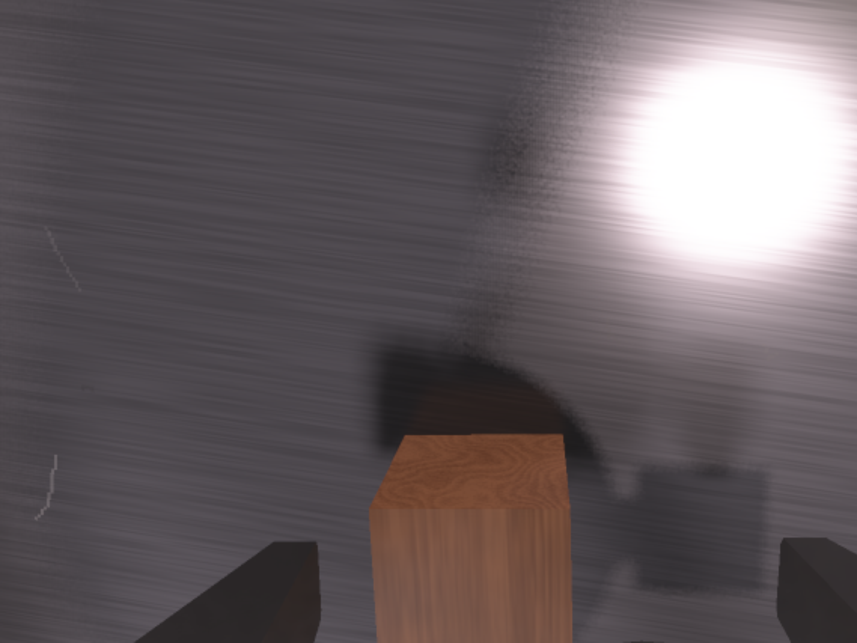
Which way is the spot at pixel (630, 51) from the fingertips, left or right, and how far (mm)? 16 millimetres right
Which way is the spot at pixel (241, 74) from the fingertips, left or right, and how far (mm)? 57 millimetres left
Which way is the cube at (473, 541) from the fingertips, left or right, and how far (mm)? 12 millimetres left
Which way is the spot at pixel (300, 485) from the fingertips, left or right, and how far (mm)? 49 millimetres left
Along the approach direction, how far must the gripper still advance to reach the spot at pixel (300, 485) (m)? 0.034 metres
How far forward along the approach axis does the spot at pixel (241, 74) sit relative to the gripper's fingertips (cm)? 3.6 centimetres
